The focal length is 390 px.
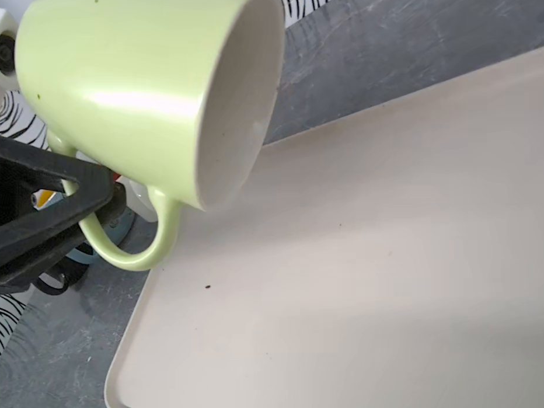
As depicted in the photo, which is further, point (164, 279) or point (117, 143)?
point (164, 279)

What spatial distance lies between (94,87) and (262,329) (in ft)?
0.677

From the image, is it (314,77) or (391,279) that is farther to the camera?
(314,77)

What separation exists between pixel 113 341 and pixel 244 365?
0.201 m

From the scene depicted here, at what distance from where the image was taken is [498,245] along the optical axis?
240 mm

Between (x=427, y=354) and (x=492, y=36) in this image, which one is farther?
(x=492, y=36)

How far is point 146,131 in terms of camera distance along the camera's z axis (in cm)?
14.1

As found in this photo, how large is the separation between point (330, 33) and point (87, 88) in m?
0.387

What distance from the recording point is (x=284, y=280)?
0.309 metres

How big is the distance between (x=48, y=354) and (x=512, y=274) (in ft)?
1.712

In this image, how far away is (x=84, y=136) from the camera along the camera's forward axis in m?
0.159

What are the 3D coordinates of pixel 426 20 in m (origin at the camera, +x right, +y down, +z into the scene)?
(0.123, -0.143, 0.395)

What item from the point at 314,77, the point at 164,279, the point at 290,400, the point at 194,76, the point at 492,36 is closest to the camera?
the point at 194,76

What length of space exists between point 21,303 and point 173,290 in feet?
1.663

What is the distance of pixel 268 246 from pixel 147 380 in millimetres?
159

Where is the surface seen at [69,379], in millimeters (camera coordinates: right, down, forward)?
(-241, 196, 411)

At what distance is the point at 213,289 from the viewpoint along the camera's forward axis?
0.351 m

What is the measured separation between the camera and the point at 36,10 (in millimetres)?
159

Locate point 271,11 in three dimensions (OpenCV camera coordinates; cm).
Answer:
(-0.3, -7.1, 17.1)

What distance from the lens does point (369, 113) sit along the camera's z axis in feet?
1.143

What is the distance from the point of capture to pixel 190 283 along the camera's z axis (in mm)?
376

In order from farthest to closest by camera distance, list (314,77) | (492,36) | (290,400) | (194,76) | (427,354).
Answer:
(314,77)
(492,36)
(290,400)
(427,354)
(194,76)

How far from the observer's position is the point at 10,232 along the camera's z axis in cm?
15.1
